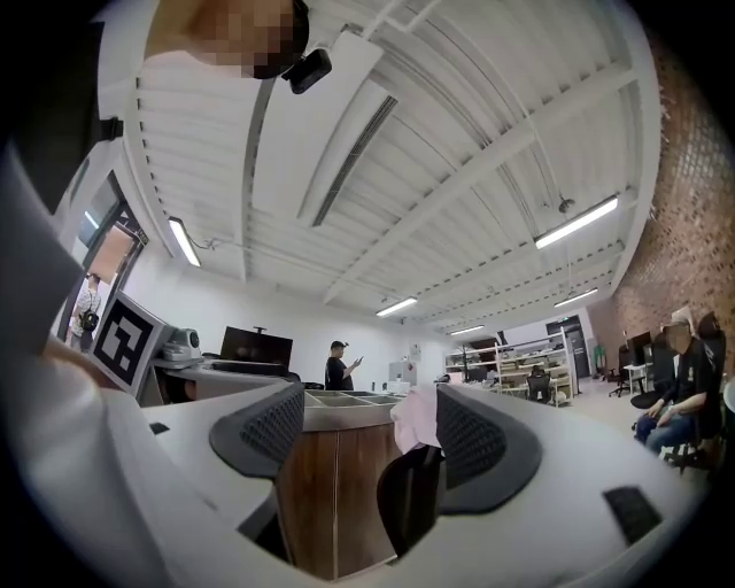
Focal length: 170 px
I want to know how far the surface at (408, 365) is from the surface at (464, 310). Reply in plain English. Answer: A string stretched from the surface at (408, 365) to the surface at (464, 310) would measure 2132 mm.
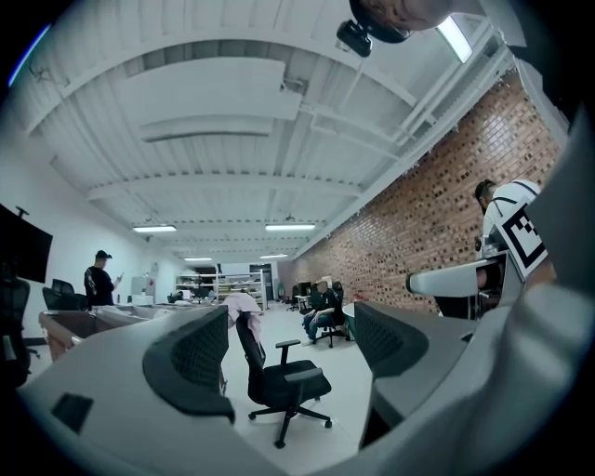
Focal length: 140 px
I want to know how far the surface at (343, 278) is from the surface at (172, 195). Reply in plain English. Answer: A string stretched from the surface at (343, 278) to the surface at (172, 195) would measure 4174 mm.
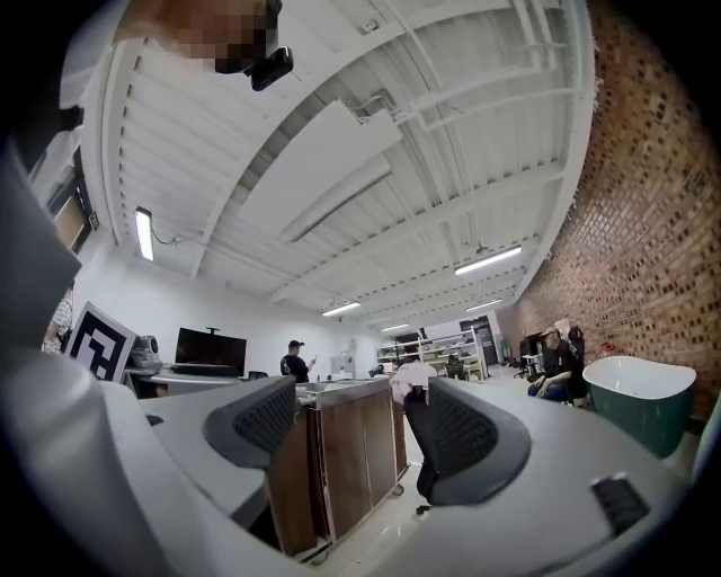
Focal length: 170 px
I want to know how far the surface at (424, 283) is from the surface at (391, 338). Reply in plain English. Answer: A string stretched from the surface at (424, 283) to the surface at (391, 338) would measure 2363 mm.
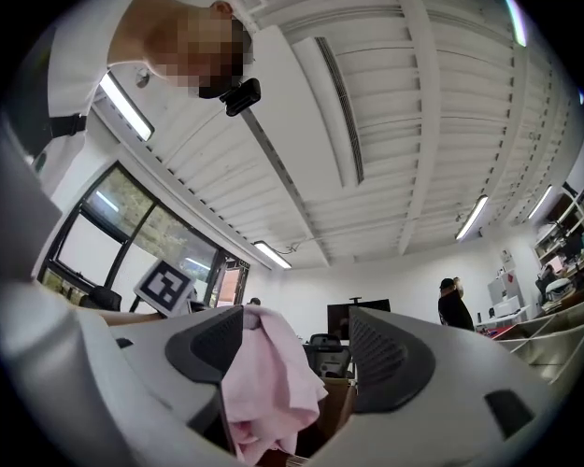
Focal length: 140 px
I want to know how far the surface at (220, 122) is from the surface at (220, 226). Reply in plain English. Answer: A string stretched from the surface at (220, 122) to the surface at (220, 226) would measure 1905 mm.
